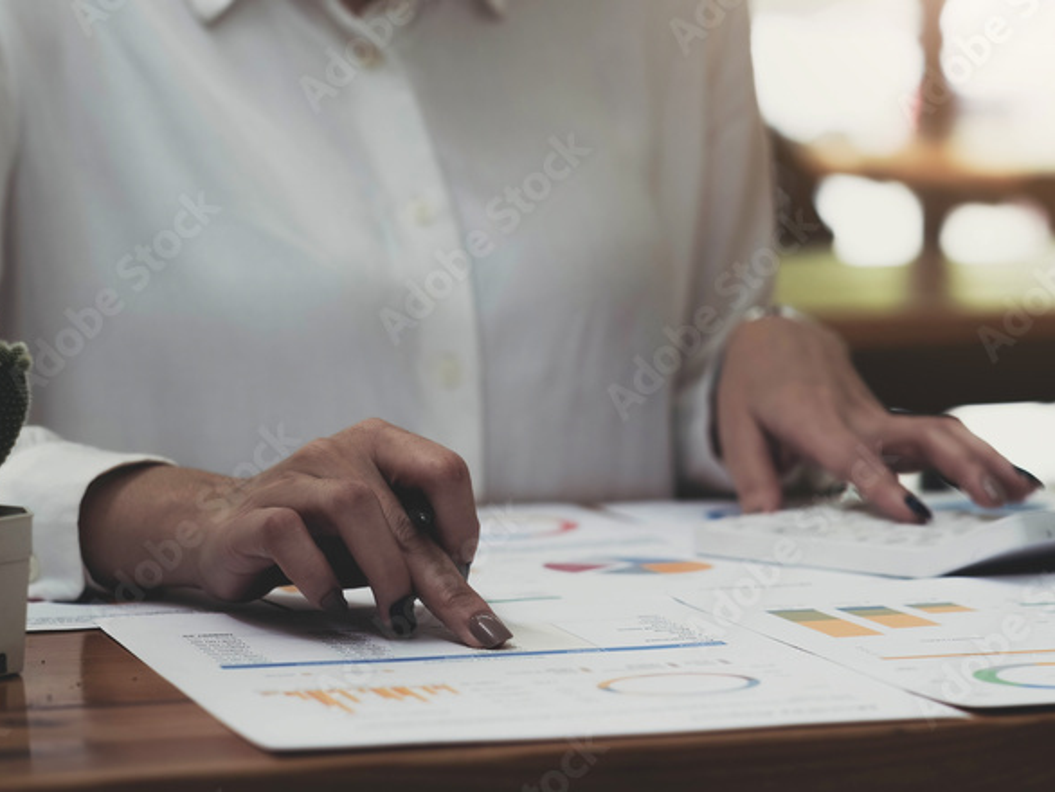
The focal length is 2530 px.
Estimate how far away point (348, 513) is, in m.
1.020
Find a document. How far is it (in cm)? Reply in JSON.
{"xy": [497, 688], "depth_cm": 93.0}
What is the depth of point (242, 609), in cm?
109.4
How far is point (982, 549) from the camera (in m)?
1.202
